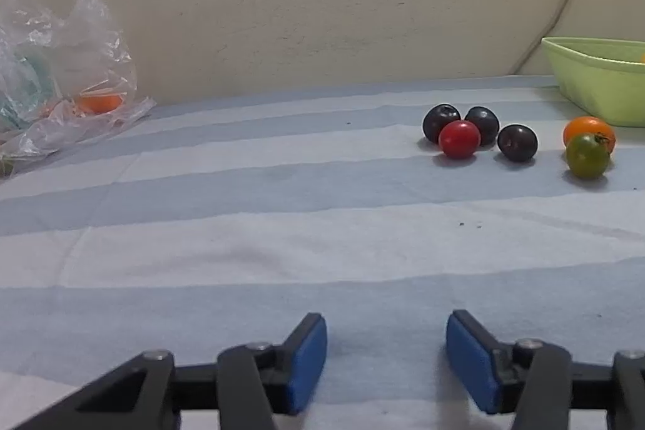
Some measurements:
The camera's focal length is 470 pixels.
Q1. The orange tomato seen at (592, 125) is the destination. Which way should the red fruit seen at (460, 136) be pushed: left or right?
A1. right

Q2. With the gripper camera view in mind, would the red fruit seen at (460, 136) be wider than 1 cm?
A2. yes

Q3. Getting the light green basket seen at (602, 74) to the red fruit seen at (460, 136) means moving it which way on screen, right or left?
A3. left

